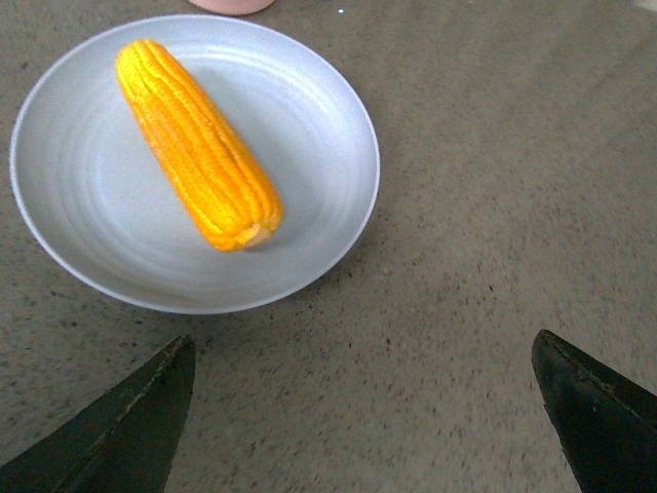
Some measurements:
depth to pixel x=588, y=401 ... 8.1 cm
pixel x=290, y=229 z distance from camera ... 26.7 cm
nearer item, pixel x=442, y=150 vs pixel x=488, y=477 ... Pixel x=488, y=477
line length pixel x=94, y=452 to pixel x=442, y=150 ... 31.8 cm
